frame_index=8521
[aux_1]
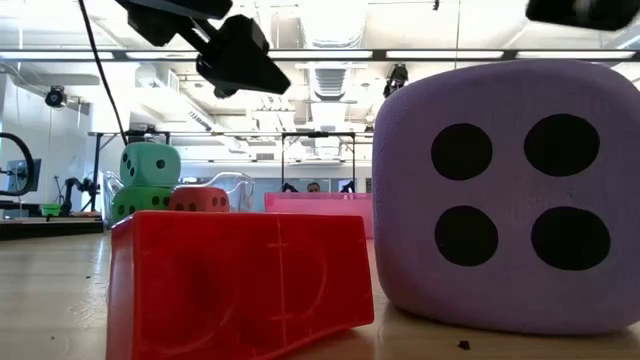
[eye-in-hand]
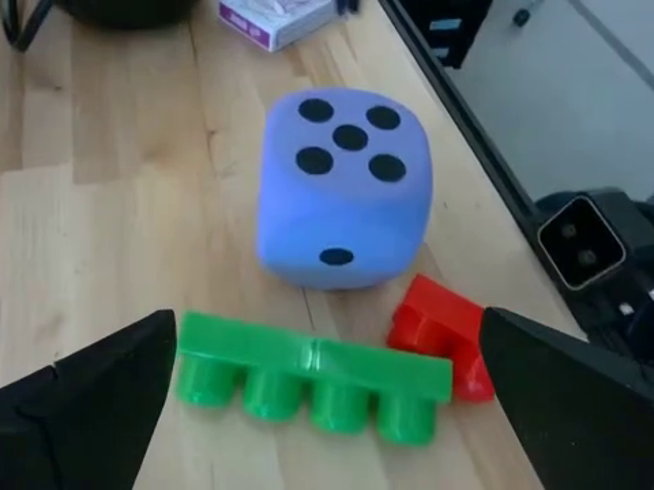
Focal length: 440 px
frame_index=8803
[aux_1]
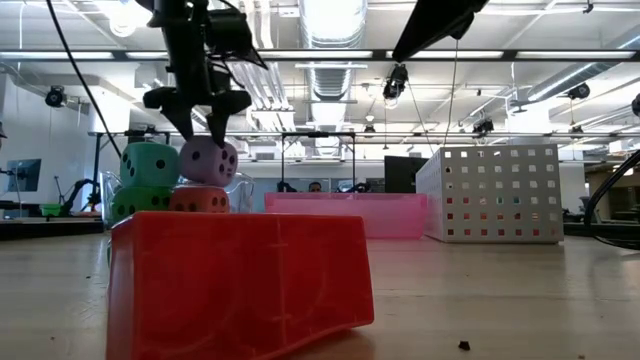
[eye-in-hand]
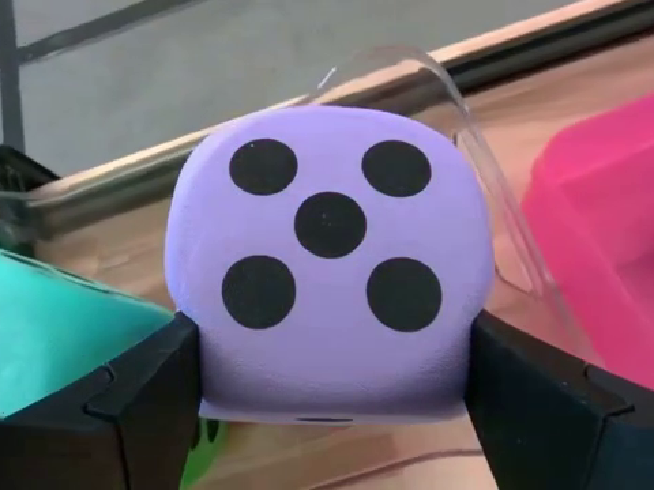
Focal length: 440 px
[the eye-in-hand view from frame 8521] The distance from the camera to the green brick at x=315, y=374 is 19.9 centimetres.
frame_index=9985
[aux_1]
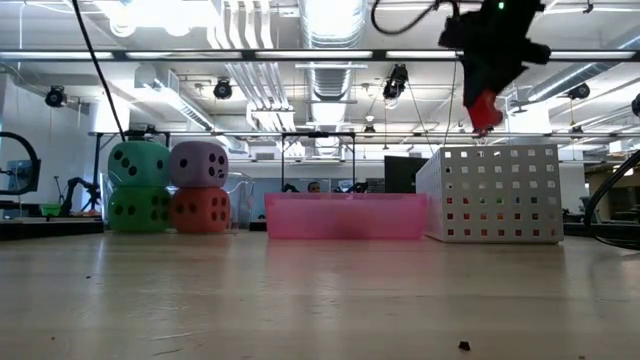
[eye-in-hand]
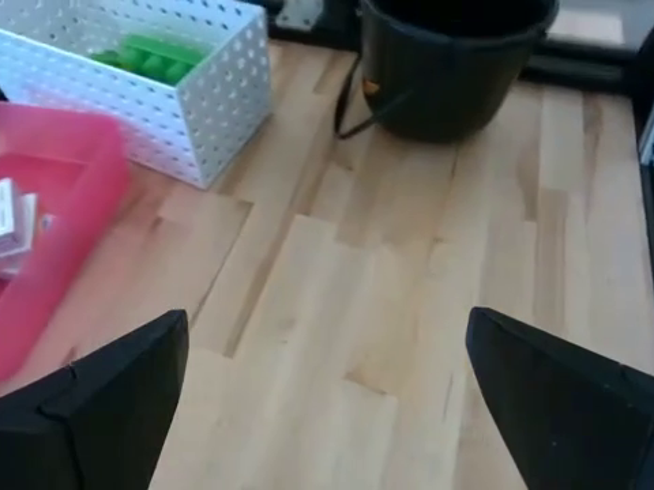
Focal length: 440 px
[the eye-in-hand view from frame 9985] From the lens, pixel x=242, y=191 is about 44.8 centimetres away.
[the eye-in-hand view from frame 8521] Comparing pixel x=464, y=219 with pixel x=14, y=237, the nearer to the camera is pixel x=14, y=237.
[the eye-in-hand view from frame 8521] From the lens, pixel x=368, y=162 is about 20.2 centimetres away.
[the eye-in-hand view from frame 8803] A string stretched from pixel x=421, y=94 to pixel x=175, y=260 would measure 24.0 centimetres.
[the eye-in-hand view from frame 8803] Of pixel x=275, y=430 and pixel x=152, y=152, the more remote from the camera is pixel x=152, y=152.
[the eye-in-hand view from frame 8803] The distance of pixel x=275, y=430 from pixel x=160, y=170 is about 18.3 centimetres.
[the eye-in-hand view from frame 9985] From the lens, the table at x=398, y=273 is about 39.9 centimetres away.
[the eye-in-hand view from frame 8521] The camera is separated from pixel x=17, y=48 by 29.1 centimetres.
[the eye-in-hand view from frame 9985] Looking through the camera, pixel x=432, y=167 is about 47.4 centimetres away.
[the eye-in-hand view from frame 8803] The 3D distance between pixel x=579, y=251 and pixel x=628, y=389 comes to 22.4 centimetres.
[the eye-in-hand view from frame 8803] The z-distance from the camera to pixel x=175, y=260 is 9.9 centimetres.
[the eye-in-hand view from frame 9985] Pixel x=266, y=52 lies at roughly 44.9 centimetres from the camera.
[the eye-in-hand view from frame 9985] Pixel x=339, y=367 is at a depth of 34.9 centimetres.
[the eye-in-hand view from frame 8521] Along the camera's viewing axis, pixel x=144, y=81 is 32.1 centimetres out.
